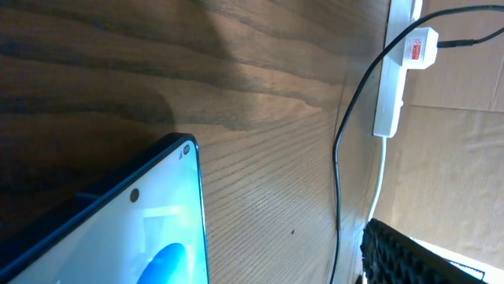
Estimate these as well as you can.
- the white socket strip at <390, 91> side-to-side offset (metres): 0.19 to the right
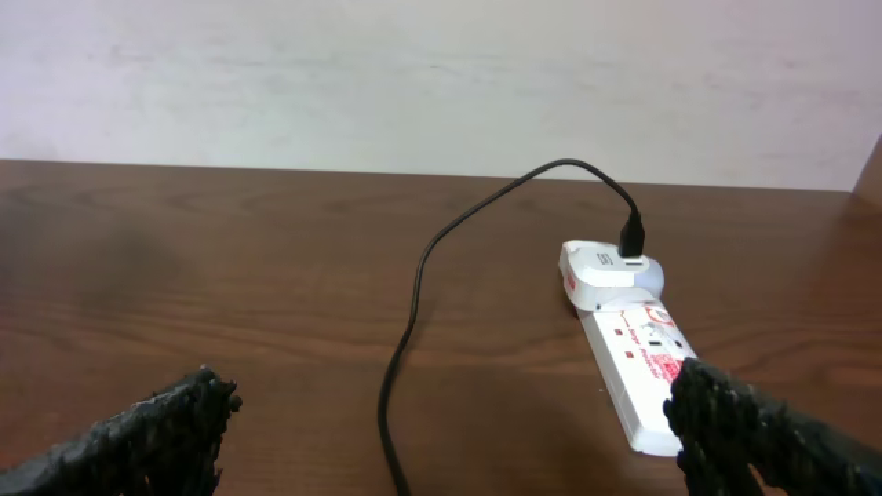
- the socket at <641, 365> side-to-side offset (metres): 0.13 to the right
